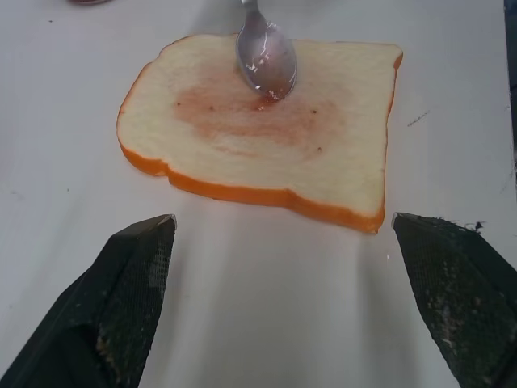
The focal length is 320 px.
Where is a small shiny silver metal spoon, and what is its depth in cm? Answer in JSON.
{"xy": [266, 56], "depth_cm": 16.2}
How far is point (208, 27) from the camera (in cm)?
20.8
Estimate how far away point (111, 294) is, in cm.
6.2
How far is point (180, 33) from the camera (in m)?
0.207
